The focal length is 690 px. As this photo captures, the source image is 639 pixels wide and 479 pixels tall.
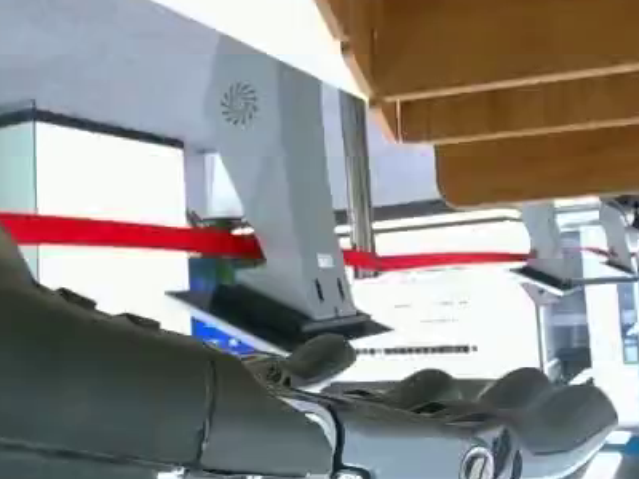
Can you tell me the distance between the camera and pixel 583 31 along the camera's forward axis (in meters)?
0.187

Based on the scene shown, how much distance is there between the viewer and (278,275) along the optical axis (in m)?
1.502

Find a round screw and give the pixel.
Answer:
[476,470]

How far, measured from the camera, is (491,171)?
0.797 feet

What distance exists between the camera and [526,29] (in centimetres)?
19.3

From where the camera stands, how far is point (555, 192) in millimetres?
234

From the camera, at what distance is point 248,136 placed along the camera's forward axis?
1.535 m

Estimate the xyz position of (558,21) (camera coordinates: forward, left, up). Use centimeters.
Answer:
(19.0, -6.9, 6.3)

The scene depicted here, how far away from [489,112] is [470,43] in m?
0.028

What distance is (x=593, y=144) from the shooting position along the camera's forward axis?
0.229m

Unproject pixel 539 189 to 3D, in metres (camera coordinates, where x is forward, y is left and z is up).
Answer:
(0.236, -0.078, 0.018)

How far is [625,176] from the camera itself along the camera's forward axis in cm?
22.3
